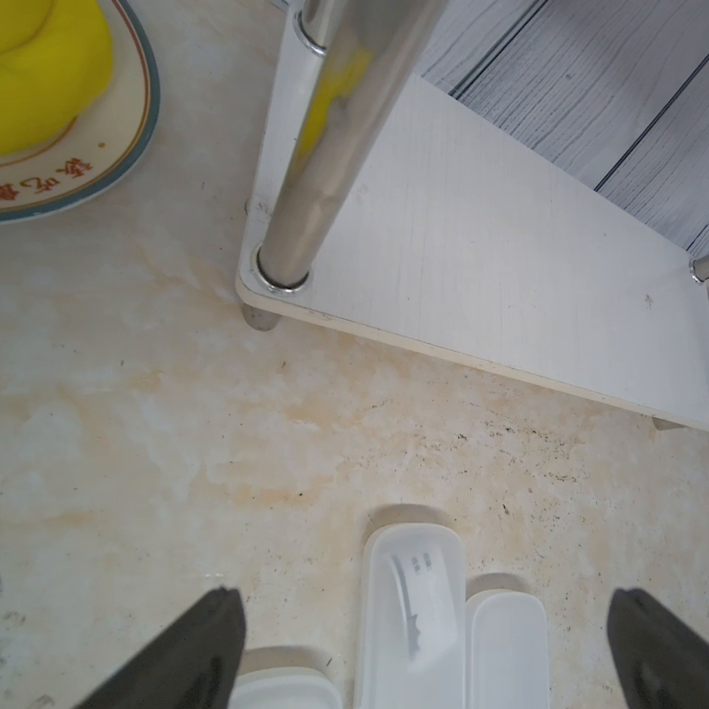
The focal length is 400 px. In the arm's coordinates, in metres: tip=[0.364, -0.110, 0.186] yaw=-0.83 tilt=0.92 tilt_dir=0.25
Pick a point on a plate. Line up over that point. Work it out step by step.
Plate: pixel (18, 195)
Going straight down, the gripper lands at: (262, 547)
Gap right in the picture ~ -0.138 m
Gap up in the picture ~ 0.160 m
Picture right, in the arm's axes = (cos(yaw), sin(yaw)) = (cos(-0.83), sin(-0.83)) = (0.675, -0.738)
Picture up, in the arm's axes = (-sin(yaw), cos(yaw)) = (0.738, 0.675)
Move = gap right * picture right + gap up * picture up = -0.138 * (0.675, -0.738) + 0.160 * (0.738, 0.675) = (0.025, 0.210) m
New position = tip + move = (0.364, -0.110) + (0.025, 0.210) = (0.389, 0.100) m
Length of the move = sqrt(0.025**2 + 0.210**2) = 0.211 m
Lined up already (within 0.02 m)? 0.211 >= 0.02, so no
